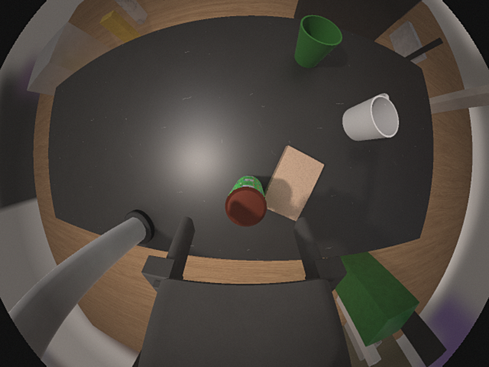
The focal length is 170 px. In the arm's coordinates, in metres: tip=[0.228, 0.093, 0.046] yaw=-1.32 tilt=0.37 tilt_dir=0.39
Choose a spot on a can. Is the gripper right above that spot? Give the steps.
Can: pixel (246, 202)
Spot straight below the gripper: (247, 205)
Gap right in the image ≈ -0.001 m
Gap up in the image ≈ 0.005 m
Image right, in the arm's axes = (cos(yaw), sin(yaw)) = (cos(-1.32), sin(-1.32)) = (0.248, -0.969)
Image up, in the arm's axes = (-sin(yaw), cos(yaw)) = (0.969, 0.248)
Move = gap right * image right + gap up * image up = -0.001 * (0.248, -0.969) + 0.005 * (0.969, 0.248) = (0.005, 0.002) m
New position = tip + move = (0.228, 0.093) + (0.005, 0.002) = (0.233, 0.095) m
Distance to move = sqrt(0.005^2 + 0.002^2) = 0.005 m
Lined up (within 0.02 m)? 0.005 < 0.02, so yes
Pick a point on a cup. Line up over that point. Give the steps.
Cup: pixel (312, 47)
Spot straight below the gripper: (247, 205)
Gap right in the image ≈ 0.113 m
Gap up in the image ≈ 0.260 m
Image right, in the arm's axes = (cos(yaw), sin(yaw)) = (cos(-1.32), sin(-1.32)) = (0.248, -0.969)
Image up, in the arm's axes = (-sin(yaw), cos(yaw)) = (0.969, 0.248)
Move = gap right * image right + gap up * image up = 0.113 * (0.248, -0.969) + 0.260 * (0.969, 0.248) = (0.280, -0.045) m
New position = tip + move = (0.228, 0.093) + (0.280, -0.045) = (0.508, 0.048) m
Distance to move = sqrt(0.280^2 + (-0.045)^2) = 0.284 m
Lined up already (within 0.02 m)? 0.284 >= 0.02, so no
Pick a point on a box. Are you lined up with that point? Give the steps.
Box: pixel (292, 183)
Spot straight below the gripper: (247, 205)
Gap right in the image ≈ 0.081 m
Gap up in the image ≈ 0.013 m
Image right, in the arm's axes = (cos(yaw), sin(yaw)) = (cos(-1.32), sin(-1.32)) = (0.248, -0.969)
Image up, in the arm's axes = (-sin(yaw), cos(yaw)) = (0.969, 0.248)
Move = gap right * image right + gap up * image up = 0.081 * (0.248, -0.969) + 0.013 * (0.969, 0.248) = (0.033, -0.075) m
New position = tip + move = (0.228, 0.093) + (0.033, -0.075) = (0.261, 0.018) m
Distance to move = sqrt(0.033^2 + (-0.075)^2) = 0.082 m
Lined up (within 0.02 m)? 0.082 >= 0.02, so no
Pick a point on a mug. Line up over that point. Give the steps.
Mug: pixel (364, 122)
Spot straight below the gripper: (247, 205)
Gap right in the image ≈ 0.206 m
Gap up in the image ≈ 0.131 m
Image right, in the arm's axes = (cos(yaw), sin(yaw)) = (cos(-1.32), sin(-1.32)) = (0.248, -0.969)
Image up, in the arm's axes = (-sin(yaw), cos(yaw)) = (0.969, 0.248)
Move = gap right * image right + gap up * image up = 0.206 * (0.248, -0.969) + 0.131 * (0.969, 0.248) = (0.178, -0.167) m
New position = tip + move = (0.228, 0.093) + (0.178, -0.167) = (0.406, -0.074) m
Distance to move = sqrt(0.178^2 + (-0.167)^2) = 0.244 m
Lined up already (within 0.02 m)? 0.244 >= 0.02, so no
